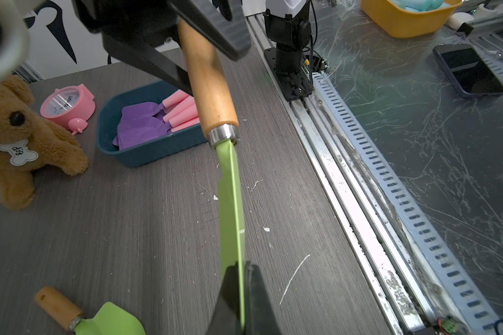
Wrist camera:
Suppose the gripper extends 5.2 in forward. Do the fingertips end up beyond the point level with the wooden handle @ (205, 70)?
Yes.
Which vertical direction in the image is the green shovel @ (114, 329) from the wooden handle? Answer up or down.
down
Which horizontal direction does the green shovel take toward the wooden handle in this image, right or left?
right
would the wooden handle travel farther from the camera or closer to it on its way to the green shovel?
farther
